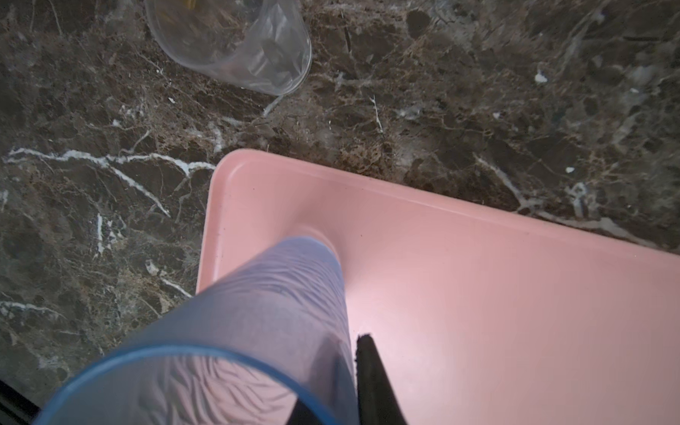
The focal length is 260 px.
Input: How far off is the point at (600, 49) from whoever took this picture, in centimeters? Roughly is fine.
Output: 15 cm.
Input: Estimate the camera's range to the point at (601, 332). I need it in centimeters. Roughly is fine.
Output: 16 cm.
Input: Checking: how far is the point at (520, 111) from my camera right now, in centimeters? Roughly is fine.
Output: 16 cm.
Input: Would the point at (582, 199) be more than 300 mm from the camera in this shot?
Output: No.
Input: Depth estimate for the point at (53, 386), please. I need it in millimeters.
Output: 320 mm.
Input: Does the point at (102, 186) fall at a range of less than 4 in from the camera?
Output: No.
